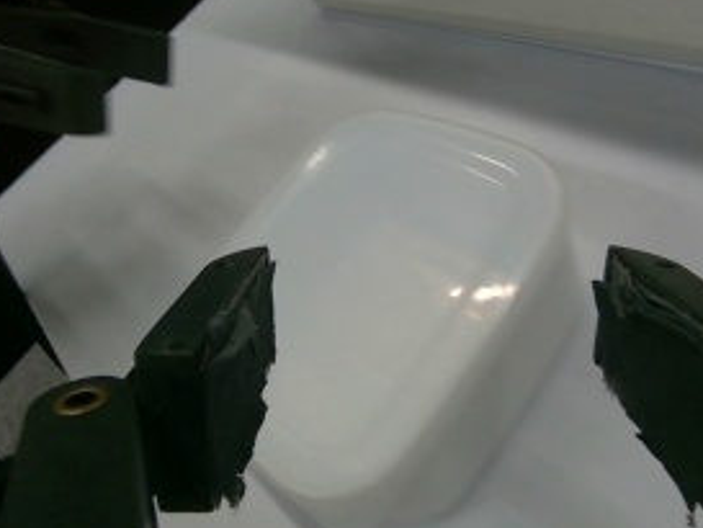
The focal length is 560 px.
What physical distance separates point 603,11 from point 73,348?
0.340 m

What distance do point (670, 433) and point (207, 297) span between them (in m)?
0.068

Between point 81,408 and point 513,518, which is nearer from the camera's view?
point 81,408

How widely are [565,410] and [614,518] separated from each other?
36mm

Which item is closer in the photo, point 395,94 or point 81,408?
point 81,408

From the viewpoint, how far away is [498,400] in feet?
0.667

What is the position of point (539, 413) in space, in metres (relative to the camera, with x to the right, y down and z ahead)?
(0.066, 0.052, 0.193)

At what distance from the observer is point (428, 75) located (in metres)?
0.315

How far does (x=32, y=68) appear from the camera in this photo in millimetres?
187

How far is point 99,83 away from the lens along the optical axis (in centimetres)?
19.3

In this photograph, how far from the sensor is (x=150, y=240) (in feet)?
1.177

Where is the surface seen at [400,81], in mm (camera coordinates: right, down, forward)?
(29, -107, 324)

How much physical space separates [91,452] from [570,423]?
16.4 cm

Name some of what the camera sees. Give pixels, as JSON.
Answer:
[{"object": "box", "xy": [410, 294]}]

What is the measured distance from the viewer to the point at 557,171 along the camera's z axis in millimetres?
240

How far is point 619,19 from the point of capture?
0.248m

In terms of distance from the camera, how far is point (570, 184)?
23.3cm

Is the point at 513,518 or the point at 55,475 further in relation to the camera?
the point at 513,518
